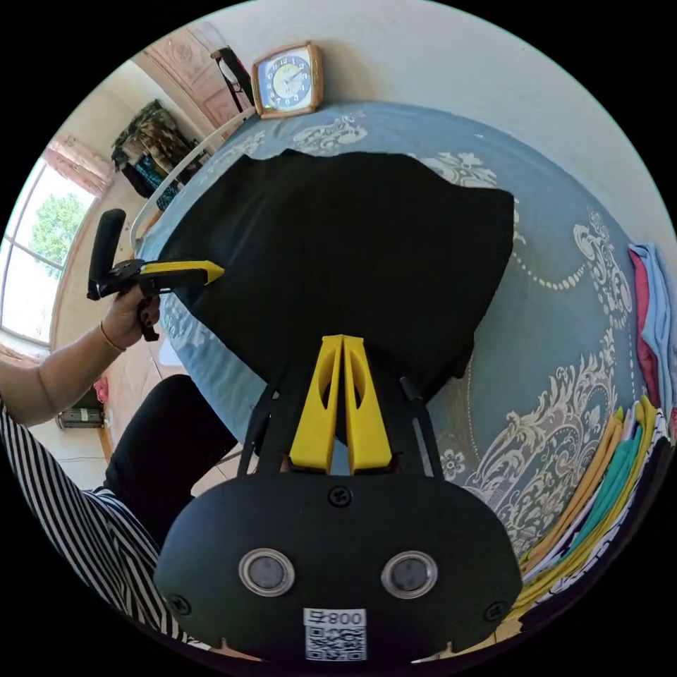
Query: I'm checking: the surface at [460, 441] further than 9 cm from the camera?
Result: Yes.
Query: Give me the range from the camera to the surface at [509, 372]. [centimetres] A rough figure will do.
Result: 18 cm.
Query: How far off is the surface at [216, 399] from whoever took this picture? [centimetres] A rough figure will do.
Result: 26 cm.
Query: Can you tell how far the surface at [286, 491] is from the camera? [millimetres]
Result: 45 mm.
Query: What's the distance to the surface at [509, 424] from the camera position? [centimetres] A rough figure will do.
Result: 17 cm.
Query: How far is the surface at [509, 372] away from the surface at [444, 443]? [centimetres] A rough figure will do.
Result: 11 cm.
